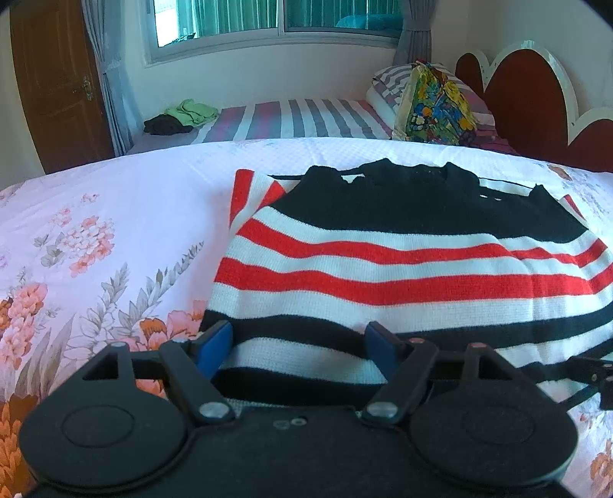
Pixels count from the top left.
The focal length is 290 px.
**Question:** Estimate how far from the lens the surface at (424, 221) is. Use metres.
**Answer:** Its depth is about 0.212 metres.

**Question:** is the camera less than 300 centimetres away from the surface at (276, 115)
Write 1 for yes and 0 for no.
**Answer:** 1

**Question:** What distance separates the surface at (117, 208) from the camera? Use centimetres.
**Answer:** It's 27.9 centimetres away.

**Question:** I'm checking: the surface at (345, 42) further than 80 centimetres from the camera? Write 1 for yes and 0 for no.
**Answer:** 1

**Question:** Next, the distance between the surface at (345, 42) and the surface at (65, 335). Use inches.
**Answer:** Just about 71.1 inches.

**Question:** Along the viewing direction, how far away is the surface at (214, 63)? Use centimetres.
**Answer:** It's 129.5 centimetres away.

